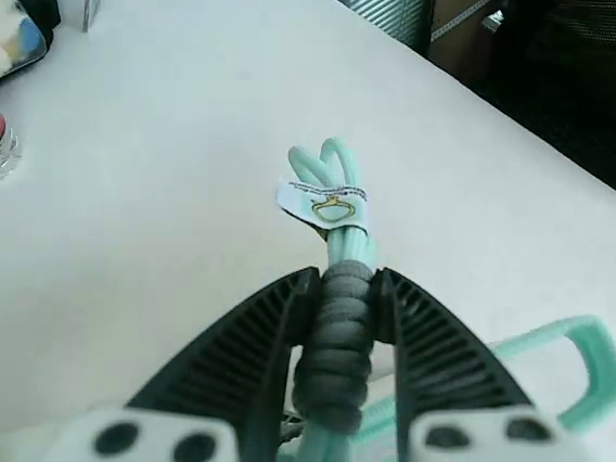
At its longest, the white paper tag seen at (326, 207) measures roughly 3 cm.
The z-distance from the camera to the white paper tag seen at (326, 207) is 15 cm.
